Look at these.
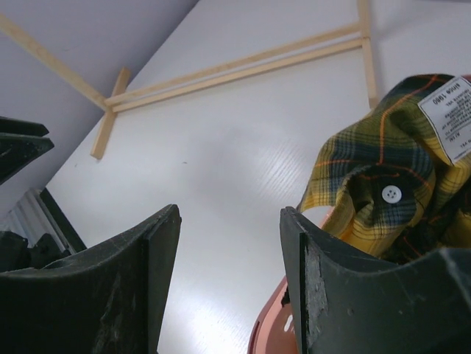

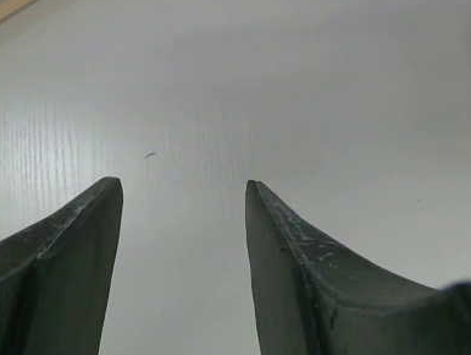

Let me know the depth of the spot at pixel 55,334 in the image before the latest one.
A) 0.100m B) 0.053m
B

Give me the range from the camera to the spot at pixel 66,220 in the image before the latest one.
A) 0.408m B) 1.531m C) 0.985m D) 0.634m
D

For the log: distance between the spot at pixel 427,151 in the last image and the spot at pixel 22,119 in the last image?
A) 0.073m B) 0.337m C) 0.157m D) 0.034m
B

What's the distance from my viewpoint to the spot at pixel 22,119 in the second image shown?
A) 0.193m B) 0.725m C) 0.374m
C

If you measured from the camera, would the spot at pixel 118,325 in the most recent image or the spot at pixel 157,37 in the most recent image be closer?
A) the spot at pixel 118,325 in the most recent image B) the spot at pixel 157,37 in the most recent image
A

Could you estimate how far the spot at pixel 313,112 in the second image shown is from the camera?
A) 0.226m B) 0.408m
B

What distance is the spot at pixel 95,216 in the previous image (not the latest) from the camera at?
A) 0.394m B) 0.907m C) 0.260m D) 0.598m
D

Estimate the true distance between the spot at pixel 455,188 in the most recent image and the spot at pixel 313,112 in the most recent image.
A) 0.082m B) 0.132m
B

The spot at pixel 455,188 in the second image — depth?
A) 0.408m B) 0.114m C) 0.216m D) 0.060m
A

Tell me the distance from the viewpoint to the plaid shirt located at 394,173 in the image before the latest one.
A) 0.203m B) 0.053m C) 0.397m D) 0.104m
A

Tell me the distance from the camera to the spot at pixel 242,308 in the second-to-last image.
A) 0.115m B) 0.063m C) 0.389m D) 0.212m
C

